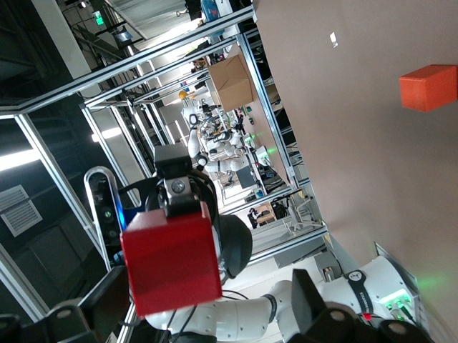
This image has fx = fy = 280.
Input: I need the approach-axis distance from the fingertips to the orange cube.
A: 226mm B: 451mm C: 1788mm D: 898mm
Output: A
Input: teleop check: sideways distance from claw to the red block?
Output: Left 20mm
Input: The orange cube, left of the hand or right of it?
A: left B: right
Output: B
Input: Seen from my wrist camera, is the red block above or below my line, and how far?
Output: Up 16mm
